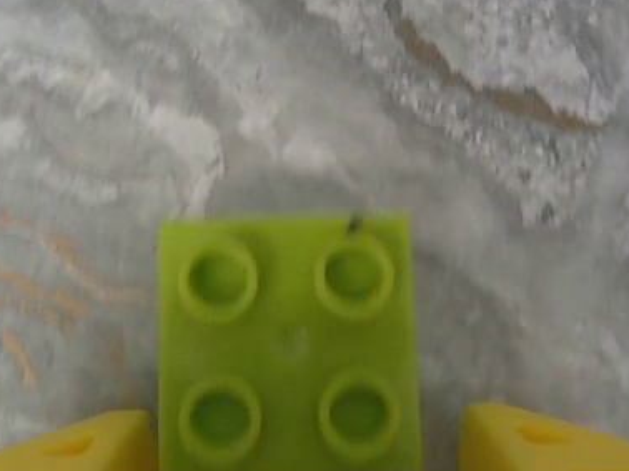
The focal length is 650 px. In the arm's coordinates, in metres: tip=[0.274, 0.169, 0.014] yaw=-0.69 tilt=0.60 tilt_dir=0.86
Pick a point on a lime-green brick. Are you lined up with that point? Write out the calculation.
Lime-green brick: pixel (290, 358)
Where the gripper would land if lowered straight down: (305, 439)
Gap right in the picture ≈ -0.002 m
Gap up in the picture ≈ 0.013 m
Picture right, in the arm's axes = (cos(yaw), sin(yaw)) = (cos(-0.69), sin(-0.69)) = (0.771, -0.637)
Picture up, in the arm's axes = (-sin(yaw), cos(yaw)) = (0.637, 0.771)
Move = gap right × picture right + gap up × picture up = -0.002 × (0.771, -0.637) + 0.013 × (0.637, 0.771) = (0.007, 0.011) m
New position = tip + move = (0.274, 0.169) + (0.007, 0.011) = (0.281, 0.180) m
Length of the move = √(0.007² + 0.011²) = 0.013 m
Lined up (within 0.02 m)? 0.013 < 0.02, so yes
